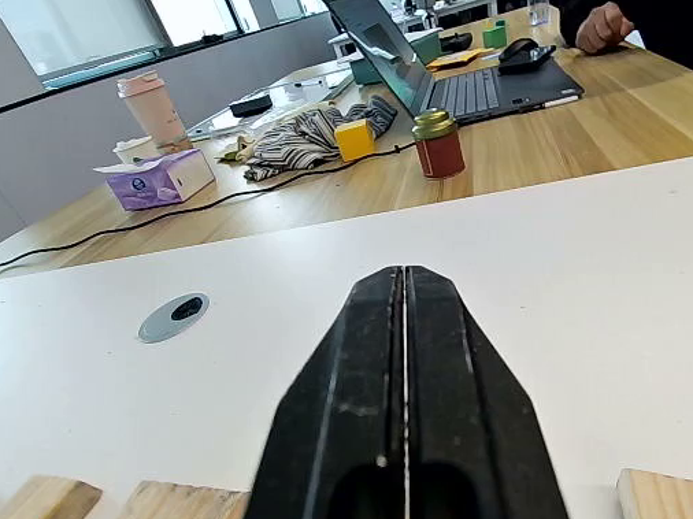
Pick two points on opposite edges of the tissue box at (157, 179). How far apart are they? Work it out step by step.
Real span ~ 7.4 cm
Opposite edges: (153, 158), (163, 204)
Span in the image = sqrt((163 - 153)**2 + (204 - 158)**2) = 47 px
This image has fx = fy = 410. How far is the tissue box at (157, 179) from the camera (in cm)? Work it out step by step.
Distance = focal length * real span / span in the image = 410 * 7.4 / 47 = 64.6 cm
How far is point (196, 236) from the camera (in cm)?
57.0
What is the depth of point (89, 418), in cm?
28.5
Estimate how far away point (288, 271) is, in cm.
38.5
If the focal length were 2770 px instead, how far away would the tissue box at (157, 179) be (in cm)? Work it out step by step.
Distance = focal length * real span / span in the image = 2770 * 7.4 / 47 = 436.1 cm
